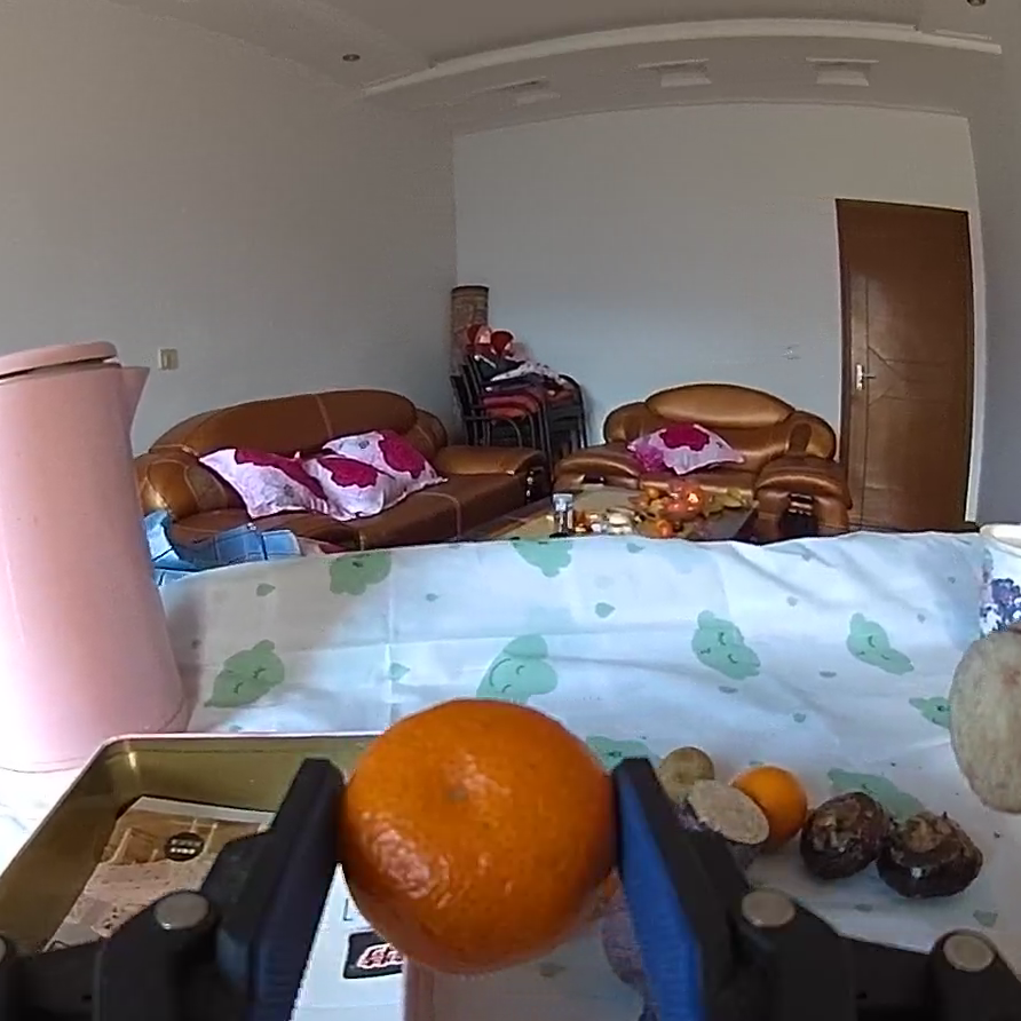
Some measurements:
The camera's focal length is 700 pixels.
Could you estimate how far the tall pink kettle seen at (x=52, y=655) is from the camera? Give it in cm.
Estimated at 30.9 centimetres.

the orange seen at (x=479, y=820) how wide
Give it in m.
0.042 metres or so.

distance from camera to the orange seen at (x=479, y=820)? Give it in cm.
9.8 centimetres, roughly.

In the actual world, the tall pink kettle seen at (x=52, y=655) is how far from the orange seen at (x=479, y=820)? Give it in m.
Around 0.301 metres, point to point.

